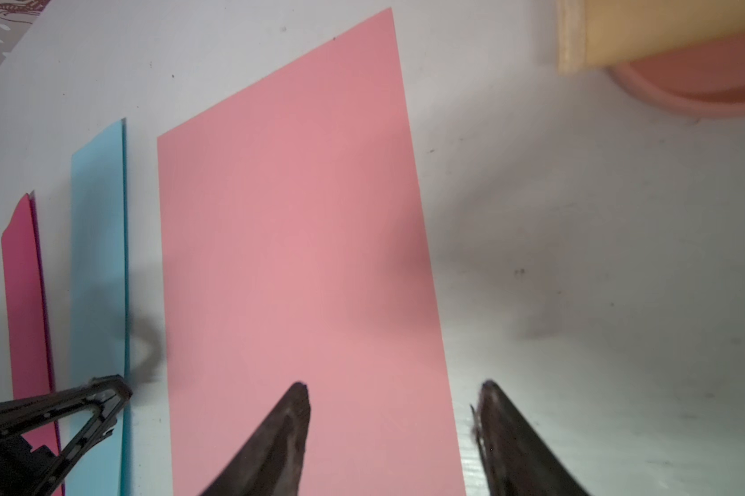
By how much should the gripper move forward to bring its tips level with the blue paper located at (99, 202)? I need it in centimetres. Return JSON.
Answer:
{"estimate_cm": 18.7}
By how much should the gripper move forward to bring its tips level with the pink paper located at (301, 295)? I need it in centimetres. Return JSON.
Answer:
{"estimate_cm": 7.3}
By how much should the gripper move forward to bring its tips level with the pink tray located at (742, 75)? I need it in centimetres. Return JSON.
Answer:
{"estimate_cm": 4.3}
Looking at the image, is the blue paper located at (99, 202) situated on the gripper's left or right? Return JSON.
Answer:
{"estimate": "left"}
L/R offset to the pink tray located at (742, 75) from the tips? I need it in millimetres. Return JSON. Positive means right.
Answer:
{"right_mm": 106}
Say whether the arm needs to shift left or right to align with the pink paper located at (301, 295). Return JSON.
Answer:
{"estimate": "left"}
